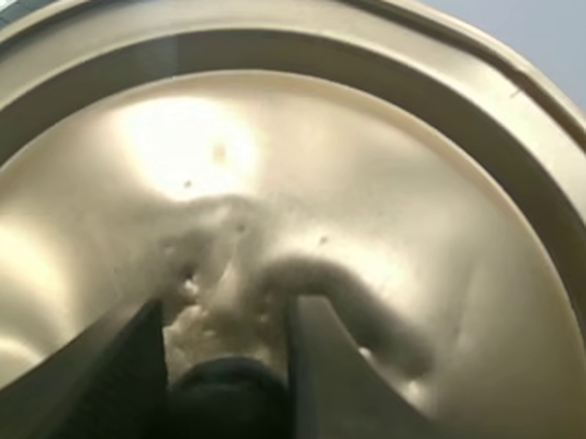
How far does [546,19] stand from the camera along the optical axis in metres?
0.43

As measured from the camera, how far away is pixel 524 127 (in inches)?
5.26

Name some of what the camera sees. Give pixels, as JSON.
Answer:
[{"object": "lid", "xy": [254, 175]}]

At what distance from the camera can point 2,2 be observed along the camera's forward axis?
310.7cm

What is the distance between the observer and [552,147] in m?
0.13
